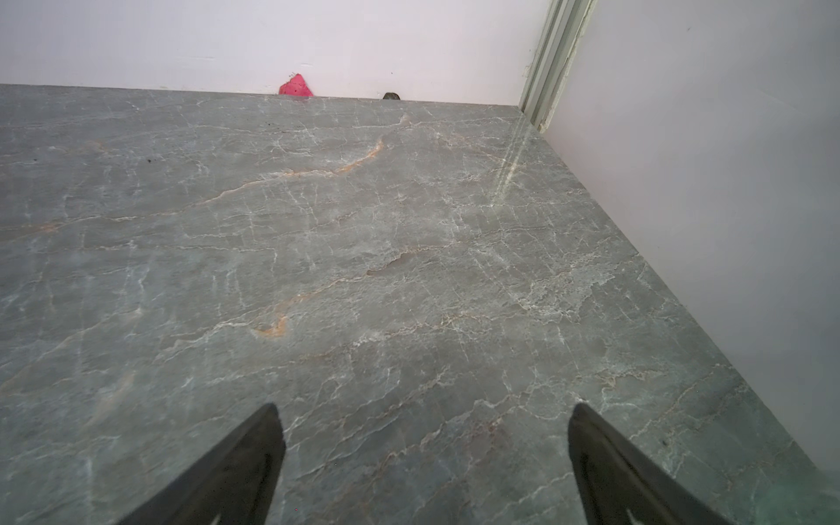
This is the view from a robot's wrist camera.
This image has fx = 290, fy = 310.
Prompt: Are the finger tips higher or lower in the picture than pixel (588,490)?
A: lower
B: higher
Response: B

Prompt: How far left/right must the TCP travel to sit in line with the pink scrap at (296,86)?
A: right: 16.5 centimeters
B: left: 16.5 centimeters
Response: B

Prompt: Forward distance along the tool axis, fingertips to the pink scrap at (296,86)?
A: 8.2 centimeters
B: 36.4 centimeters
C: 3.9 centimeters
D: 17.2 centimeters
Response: B

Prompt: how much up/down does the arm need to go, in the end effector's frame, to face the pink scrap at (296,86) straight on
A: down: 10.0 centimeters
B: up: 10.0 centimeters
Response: B

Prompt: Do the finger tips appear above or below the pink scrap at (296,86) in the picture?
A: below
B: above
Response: A

